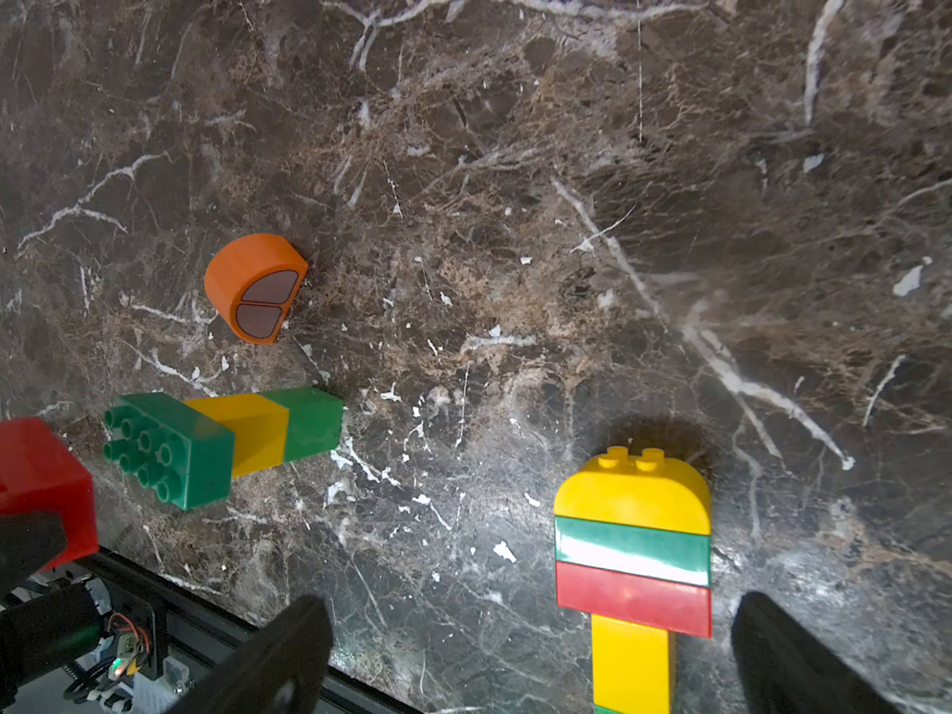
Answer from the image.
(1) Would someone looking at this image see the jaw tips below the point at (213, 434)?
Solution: yes
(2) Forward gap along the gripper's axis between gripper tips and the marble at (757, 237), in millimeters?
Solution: 118
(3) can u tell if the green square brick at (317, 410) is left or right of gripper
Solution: left
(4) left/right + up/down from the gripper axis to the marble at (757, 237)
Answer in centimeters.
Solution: 9.2 right / 5.7 up
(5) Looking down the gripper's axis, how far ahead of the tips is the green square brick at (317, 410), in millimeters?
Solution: 157
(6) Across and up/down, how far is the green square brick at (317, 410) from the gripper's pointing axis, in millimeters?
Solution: 131 left / 44 down
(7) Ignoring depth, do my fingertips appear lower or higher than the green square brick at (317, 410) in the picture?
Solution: lower
